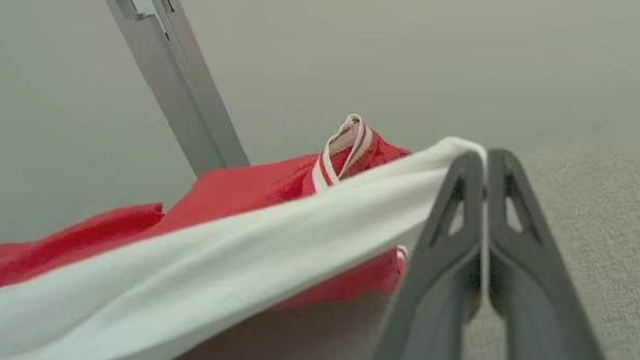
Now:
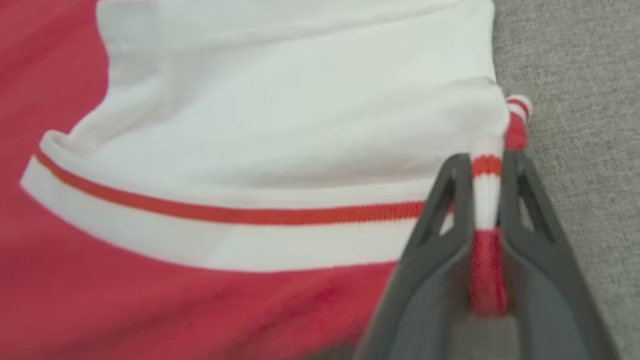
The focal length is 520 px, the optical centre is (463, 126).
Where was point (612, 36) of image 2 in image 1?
out of view
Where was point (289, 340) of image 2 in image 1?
out of view
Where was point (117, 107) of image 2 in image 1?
out of view
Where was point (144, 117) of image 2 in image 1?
out of view
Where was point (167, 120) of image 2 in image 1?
out of view
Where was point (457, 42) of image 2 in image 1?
out of view
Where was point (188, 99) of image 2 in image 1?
out of view
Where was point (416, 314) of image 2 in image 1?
on the gripper
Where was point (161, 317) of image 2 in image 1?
out of view
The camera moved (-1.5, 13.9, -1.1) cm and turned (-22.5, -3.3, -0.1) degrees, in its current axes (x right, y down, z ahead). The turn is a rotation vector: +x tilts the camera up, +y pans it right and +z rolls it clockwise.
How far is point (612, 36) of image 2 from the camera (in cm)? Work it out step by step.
In image 1: out of view, so can't triangulate
Depth by eye ≈ 16.1 cm
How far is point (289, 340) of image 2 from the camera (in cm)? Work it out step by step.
In image 1: out of view, so can't triangulate
Depth by eye ≈ 11.9 cm
